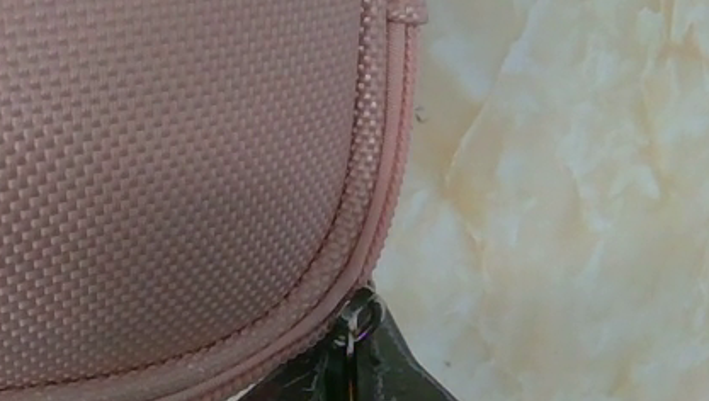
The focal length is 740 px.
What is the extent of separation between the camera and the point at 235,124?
0.106m

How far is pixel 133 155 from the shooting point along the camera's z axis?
0.101m

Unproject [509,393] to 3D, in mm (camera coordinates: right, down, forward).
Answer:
(56, 70, 262)

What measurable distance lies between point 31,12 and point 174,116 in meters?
0.022

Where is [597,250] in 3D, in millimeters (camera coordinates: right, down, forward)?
(87, 18, 262)

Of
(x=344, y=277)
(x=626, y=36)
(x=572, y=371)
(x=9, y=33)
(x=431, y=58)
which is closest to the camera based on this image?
(x=9, y=33)

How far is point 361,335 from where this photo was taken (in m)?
0.122

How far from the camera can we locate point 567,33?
0.226 meters

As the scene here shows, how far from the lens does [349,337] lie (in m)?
0.121

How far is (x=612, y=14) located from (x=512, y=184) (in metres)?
0.063

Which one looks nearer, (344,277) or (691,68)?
(344,277)

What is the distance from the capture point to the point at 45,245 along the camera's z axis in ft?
0.326

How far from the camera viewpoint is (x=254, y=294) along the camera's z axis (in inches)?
4.49

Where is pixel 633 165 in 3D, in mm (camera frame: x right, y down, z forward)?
(99, -12, 257)

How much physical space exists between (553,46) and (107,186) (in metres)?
0.164

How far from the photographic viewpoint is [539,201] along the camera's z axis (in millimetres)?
242

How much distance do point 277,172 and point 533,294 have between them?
0.540 ft

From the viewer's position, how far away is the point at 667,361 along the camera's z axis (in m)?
0.300

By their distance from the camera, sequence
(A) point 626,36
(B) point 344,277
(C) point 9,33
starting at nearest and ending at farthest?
(C) point 9,33 < (B) point 344,277 < (A) point 626,36

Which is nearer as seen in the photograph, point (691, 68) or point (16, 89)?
point (16, 89)

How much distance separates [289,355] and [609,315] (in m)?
0.193

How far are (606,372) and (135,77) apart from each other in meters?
0.240

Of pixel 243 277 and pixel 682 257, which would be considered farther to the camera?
pixel 682 257
